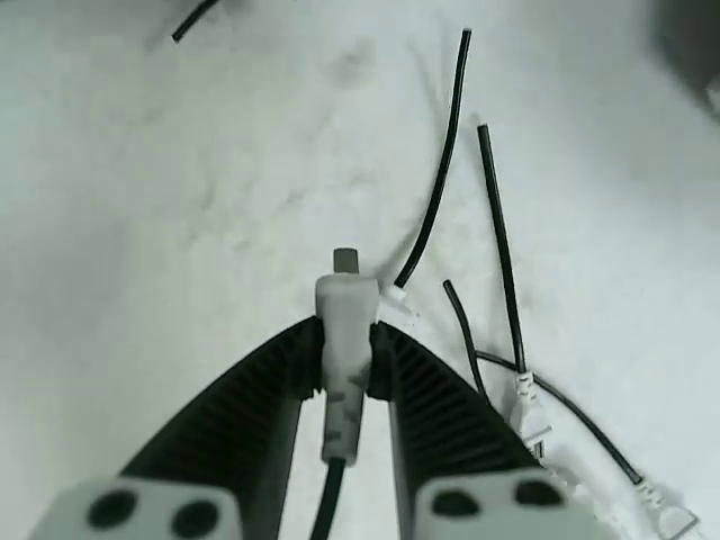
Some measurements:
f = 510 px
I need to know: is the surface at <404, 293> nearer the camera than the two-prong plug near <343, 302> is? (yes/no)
No
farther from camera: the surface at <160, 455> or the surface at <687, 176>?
The surface at <687, 176>
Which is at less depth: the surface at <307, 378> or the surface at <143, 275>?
The surface at <307, 378>
